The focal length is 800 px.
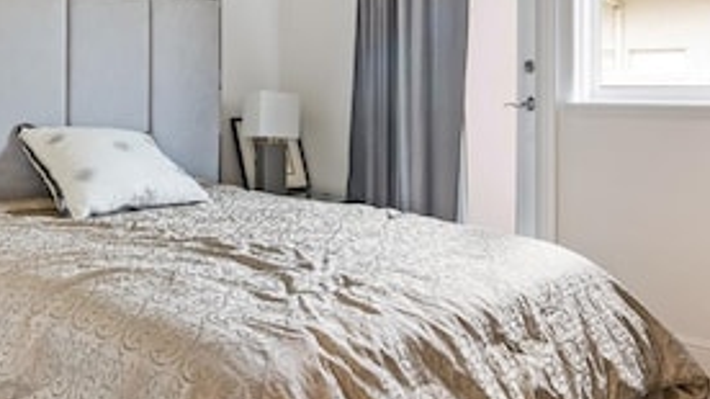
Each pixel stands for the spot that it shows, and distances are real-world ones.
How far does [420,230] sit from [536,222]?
1058mm

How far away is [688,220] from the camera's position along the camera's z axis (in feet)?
9.94

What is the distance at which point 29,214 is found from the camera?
2722mm

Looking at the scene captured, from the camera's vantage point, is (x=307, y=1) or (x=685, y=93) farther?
(x=307, y=1)

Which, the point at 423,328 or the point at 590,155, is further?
the point at 590,155

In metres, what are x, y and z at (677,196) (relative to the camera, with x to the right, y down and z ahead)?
(1.19, -0.02, 3.04)

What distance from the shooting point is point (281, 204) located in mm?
3022

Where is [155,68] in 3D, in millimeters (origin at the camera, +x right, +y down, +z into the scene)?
(-884, -582, 3461)

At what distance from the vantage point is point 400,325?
1712 mm

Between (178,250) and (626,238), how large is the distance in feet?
6.02

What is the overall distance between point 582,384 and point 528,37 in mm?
1730

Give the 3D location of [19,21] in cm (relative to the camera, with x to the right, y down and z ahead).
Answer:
(-130, -68, 298)

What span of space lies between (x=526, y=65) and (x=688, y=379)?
4.82ft

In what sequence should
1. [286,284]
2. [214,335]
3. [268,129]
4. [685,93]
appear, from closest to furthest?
[214,335]
[286,284]
[685,93]
[268,129]

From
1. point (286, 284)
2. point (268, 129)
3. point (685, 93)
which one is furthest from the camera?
point (268, 129)

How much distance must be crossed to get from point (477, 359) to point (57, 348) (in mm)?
895

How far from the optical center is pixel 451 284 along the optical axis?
6.41 ft

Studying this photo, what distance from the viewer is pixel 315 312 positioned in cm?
167

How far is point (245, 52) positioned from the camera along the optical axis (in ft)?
13.4

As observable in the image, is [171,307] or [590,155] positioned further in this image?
[590,155]

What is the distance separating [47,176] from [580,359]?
1.91 meters

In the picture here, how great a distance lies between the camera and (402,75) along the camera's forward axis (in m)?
3.62

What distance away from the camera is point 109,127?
3.30 m
